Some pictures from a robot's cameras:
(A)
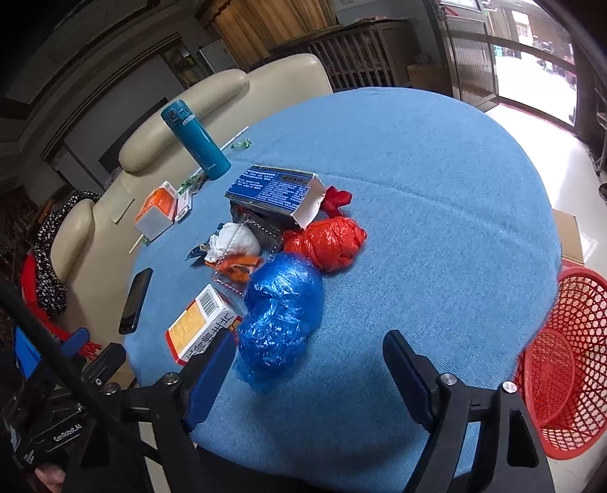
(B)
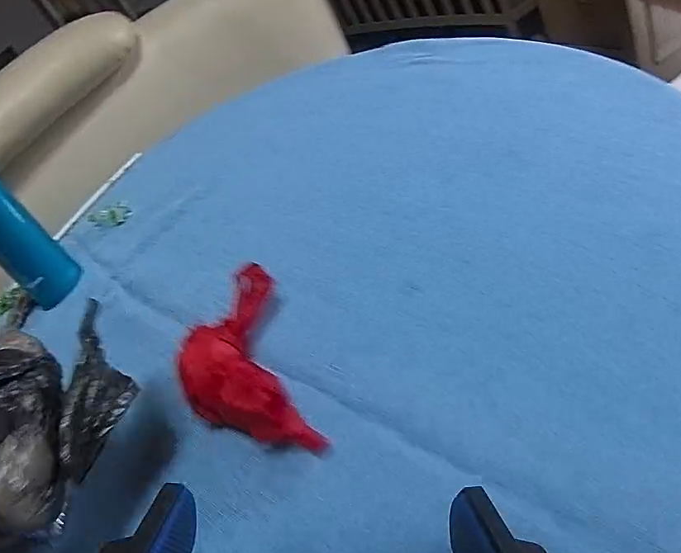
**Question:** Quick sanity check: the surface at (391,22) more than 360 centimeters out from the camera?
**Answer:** no

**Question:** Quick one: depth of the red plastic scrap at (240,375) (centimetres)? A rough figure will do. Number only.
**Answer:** 24

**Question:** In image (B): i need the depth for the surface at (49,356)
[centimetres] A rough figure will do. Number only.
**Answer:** 23

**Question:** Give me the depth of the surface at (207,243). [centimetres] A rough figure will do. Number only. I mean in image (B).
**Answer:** 41

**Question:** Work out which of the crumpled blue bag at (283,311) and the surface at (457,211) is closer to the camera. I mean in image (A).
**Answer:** crumpled blue bag at (283,311)

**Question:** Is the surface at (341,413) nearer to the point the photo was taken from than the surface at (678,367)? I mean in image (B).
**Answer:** no

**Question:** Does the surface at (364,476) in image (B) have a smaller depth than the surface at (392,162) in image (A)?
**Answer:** yes

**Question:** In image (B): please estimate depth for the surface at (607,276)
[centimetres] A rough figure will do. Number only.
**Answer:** 23

